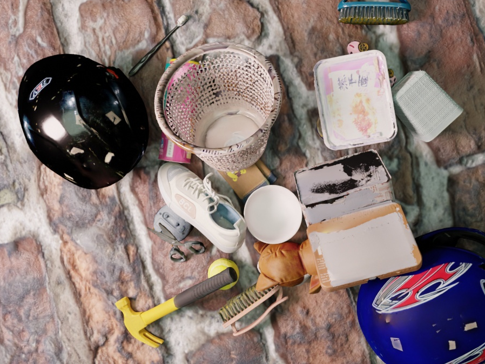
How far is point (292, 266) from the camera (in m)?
0.94
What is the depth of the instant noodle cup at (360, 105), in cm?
95.1
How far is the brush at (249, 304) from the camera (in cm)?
104.2
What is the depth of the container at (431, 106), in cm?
96.0
